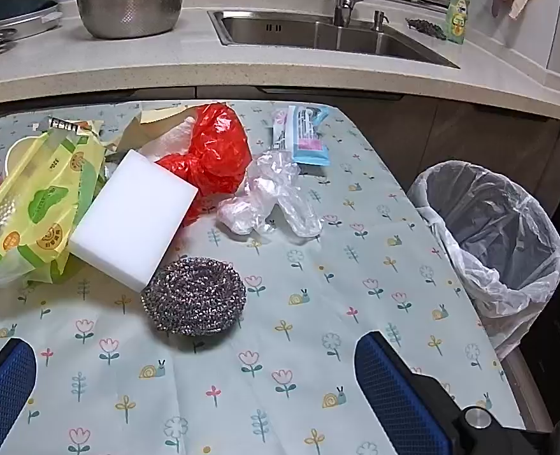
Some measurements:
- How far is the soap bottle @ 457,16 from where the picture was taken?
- 1054 mm, roughly.
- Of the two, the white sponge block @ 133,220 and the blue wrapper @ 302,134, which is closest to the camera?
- Going with the white sponge block.
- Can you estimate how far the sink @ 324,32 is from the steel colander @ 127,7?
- Best guess: 607 mm.
